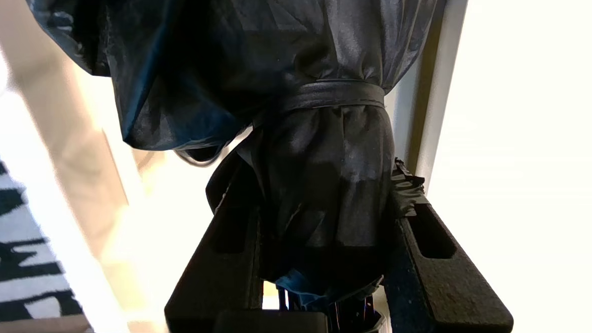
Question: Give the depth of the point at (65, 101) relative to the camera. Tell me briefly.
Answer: Estimated at 6.5 inches.

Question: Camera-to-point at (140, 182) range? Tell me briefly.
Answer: About 9.4 inches.

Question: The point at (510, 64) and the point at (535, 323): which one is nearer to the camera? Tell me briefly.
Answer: The point at (510, 64), by the look of it.

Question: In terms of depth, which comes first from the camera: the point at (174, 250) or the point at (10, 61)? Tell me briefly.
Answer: The point at (10, 61) is in front.

